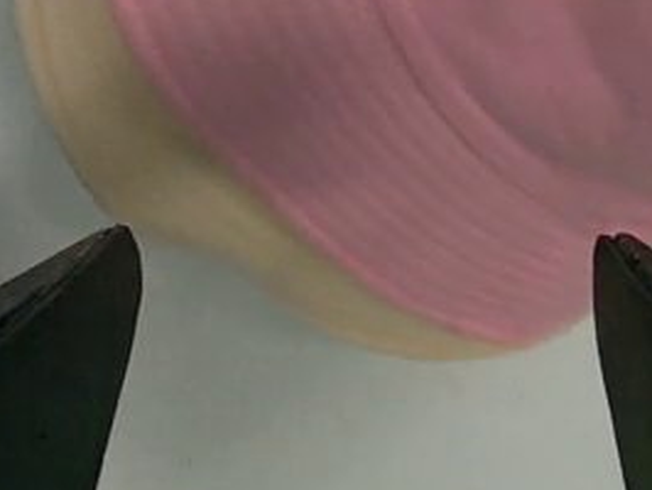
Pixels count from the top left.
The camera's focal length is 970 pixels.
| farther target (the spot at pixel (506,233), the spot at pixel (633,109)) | spot at pixel (506,233) |
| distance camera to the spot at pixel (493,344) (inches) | 12.4 |
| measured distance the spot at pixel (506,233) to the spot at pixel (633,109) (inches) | 3.1 |
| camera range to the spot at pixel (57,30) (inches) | 10.7 |
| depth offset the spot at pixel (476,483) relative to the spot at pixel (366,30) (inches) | 9.5 |
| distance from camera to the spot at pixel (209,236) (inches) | 11.2 |
